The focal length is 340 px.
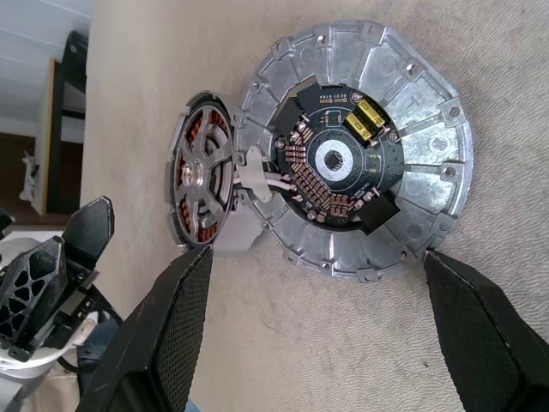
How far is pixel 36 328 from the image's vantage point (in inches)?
6.62

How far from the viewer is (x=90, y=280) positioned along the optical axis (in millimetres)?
211

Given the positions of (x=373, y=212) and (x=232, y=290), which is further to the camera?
(x=232, y=290)

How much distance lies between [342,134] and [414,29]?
0.043m

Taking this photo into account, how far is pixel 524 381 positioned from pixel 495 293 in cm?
2.2

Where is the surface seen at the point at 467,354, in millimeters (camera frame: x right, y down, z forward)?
(47, 35, 78)

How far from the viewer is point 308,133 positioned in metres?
0.130

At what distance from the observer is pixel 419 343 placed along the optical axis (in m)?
0.115

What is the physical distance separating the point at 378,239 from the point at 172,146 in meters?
0.113

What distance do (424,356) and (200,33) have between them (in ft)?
0.811

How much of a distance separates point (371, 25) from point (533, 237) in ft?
0.269

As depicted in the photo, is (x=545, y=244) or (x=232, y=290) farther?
(x=232, y=290)

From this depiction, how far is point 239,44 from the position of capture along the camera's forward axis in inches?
8.17

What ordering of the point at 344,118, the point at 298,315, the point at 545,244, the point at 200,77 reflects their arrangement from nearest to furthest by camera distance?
the point at 545,244 → the point at 344,118 → the point at 298,315 → the point at 200,77

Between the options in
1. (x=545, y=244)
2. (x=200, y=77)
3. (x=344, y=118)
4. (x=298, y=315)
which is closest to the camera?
(x=545, y=244)

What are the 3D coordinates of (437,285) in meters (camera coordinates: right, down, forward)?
(0.046, 0.022, 0.092)

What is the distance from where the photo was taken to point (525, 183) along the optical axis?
0.095 m

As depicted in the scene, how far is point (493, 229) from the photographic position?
100 mm

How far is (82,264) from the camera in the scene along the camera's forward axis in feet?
0.676

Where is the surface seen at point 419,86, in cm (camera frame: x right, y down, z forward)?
(4.8, -3.8, 10.7)

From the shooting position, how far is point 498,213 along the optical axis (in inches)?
3.91

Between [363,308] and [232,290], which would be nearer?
[363,308]
